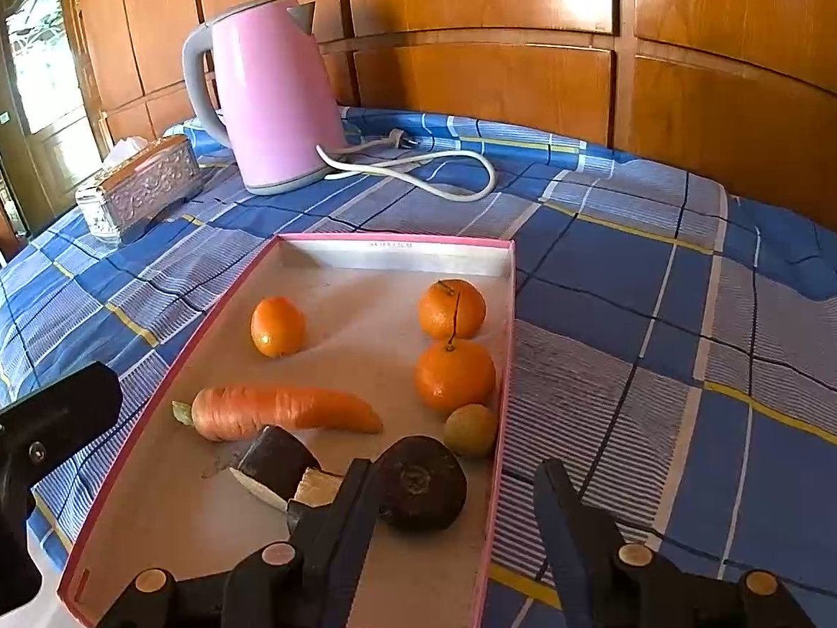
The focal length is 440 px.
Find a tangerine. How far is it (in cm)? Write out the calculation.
Position in the image: (450, 308)
Endpoints: (418, 309), (485, 309)
Size in pixels = 485 − 418 = 67 px
Physical size ≈ 3.9 cm
Distance from the camera = focal length × physical size ÷ size in pixels = 440 × 3.9 ÷ 67 = 25.6 cm
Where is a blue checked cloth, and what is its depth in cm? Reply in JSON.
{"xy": [735, 380], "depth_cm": 24.3}
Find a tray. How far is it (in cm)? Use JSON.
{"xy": [167, 510], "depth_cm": 18.7}
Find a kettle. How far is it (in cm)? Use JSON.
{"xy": [278, 106], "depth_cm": 41.9}
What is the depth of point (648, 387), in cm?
24.4
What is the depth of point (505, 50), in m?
0.446
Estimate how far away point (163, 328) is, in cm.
30.3
